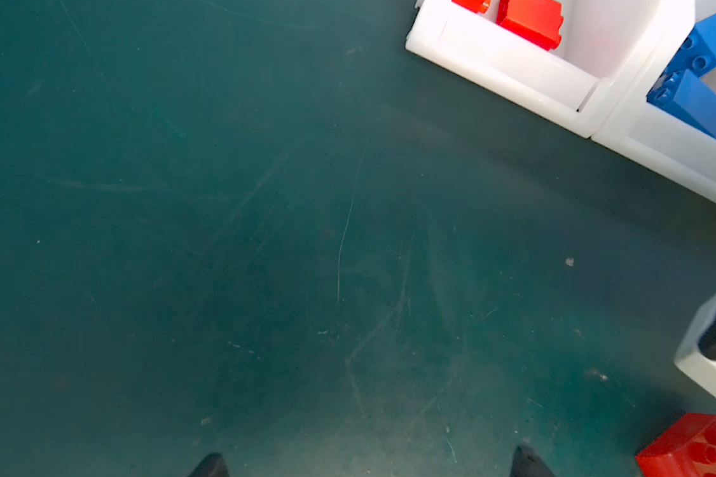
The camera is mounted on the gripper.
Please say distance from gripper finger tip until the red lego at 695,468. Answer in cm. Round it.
21 cm
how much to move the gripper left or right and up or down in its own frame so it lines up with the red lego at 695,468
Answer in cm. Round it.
Right by 16 cm / down by 12 cm
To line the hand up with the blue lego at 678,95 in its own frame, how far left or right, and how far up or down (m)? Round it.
Right by 0.19 m / up by 0.02 m
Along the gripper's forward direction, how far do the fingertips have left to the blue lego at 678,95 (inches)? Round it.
8 in
